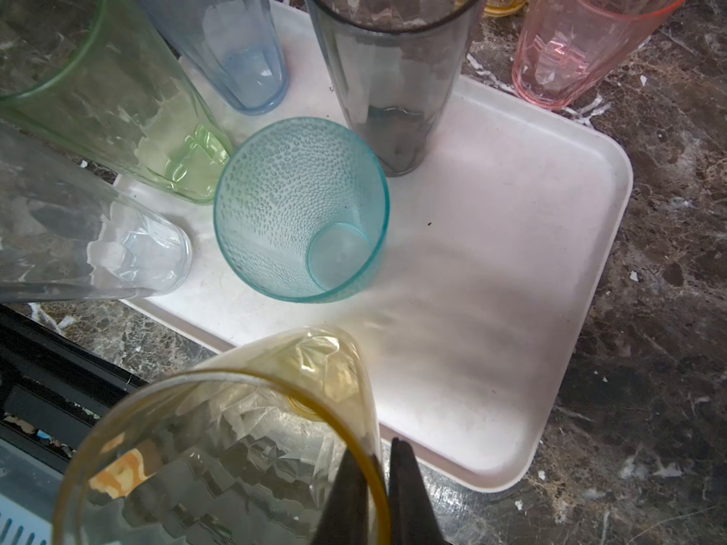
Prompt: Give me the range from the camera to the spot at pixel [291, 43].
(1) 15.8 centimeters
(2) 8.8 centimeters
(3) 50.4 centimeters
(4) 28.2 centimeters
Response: 4

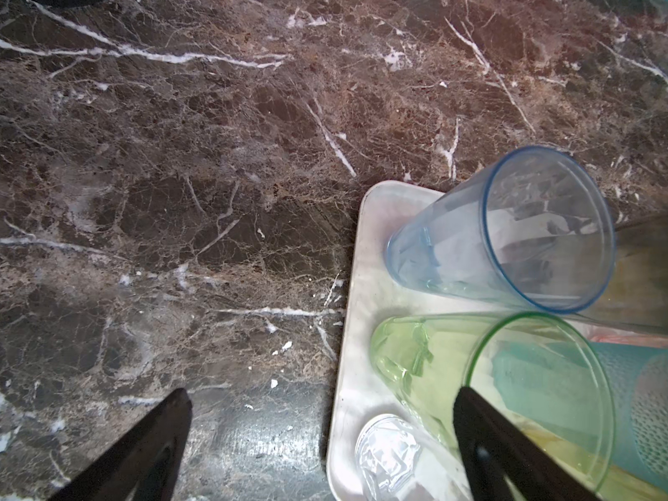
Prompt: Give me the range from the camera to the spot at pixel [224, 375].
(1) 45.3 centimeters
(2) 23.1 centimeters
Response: 2

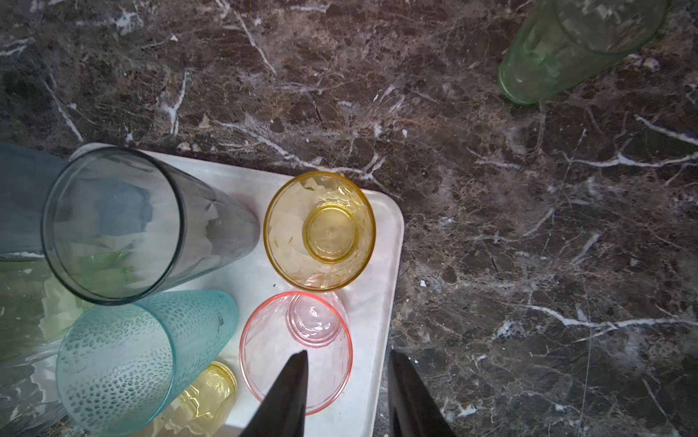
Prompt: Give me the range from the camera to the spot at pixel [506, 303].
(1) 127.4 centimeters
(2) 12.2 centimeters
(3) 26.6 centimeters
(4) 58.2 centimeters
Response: 3

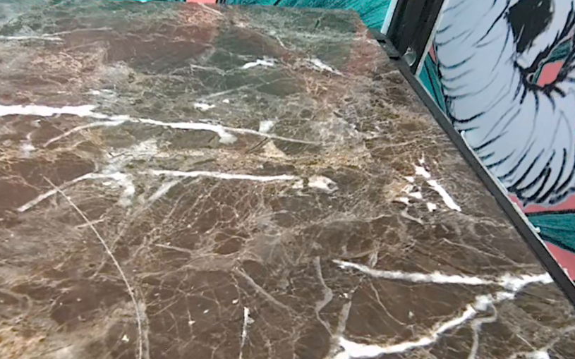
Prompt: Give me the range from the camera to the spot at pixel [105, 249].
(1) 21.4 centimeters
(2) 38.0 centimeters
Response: 1

